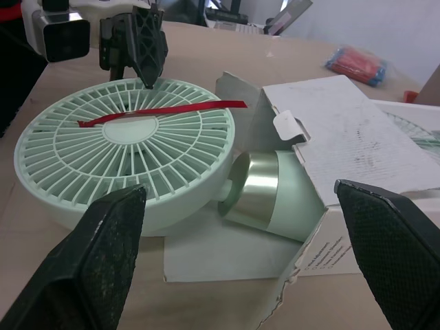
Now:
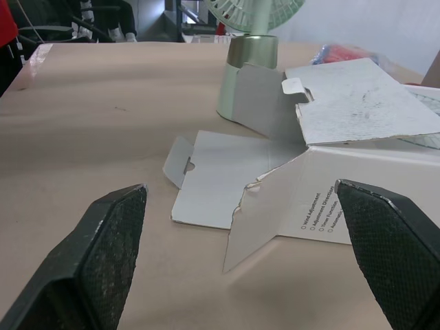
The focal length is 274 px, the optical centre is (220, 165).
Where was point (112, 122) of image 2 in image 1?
hidden
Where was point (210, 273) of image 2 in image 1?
hidden
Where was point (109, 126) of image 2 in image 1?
hidden
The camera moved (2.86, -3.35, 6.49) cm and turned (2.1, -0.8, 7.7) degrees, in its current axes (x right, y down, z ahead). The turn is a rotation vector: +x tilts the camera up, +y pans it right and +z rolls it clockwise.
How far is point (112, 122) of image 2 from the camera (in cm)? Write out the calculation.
Same point in image 1: hidden, so can't triangulate
Depth by eye ≈ 32.4 cm
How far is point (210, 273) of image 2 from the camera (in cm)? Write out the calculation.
Same point in image 1: hidden, so can't triangulate
Depth by eye ≈ 18.1 cm
